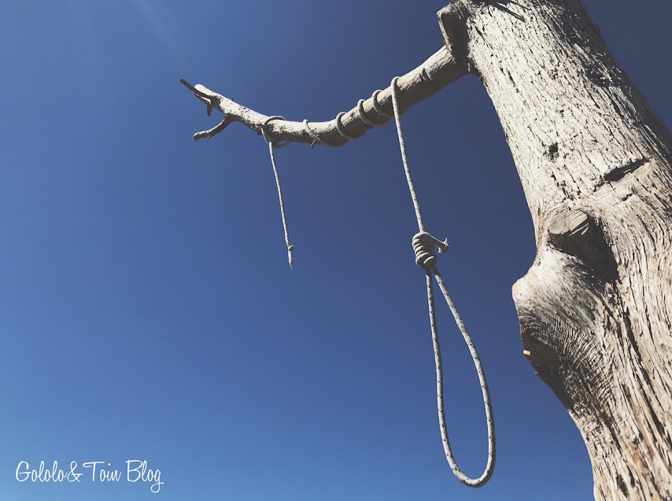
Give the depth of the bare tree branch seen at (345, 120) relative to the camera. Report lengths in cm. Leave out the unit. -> 203
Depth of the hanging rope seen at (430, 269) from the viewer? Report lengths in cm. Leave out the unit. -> 156
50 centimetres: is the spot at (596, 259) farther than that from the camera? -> yes
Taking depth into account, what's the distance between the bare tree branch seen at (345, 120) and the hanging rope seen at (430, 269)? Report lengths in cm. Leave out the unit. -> 72
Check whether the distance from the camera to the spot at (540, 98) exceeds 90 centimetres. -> yes
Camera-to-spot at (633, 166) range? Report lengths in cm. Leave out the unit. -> 110
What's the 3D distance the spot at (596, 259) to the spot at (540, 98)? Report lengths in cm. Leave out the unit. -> 39
